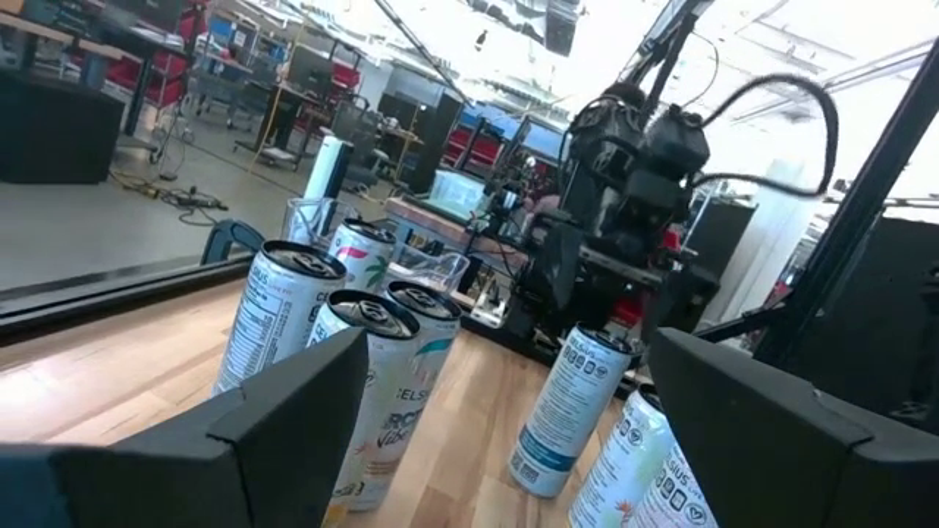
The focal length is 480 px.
> Looking at a see-through print of this image from the printed side, is the soda can near column 435, row 310 to the right or left of the binned can near column 597, row 357?
Options: right | left
left
> Filling the blank in 'the soda can near column 435, row 310 is to the ___ of the binned can near column 597, row 357', which word makes it false, left or right?
Options: right | left
right
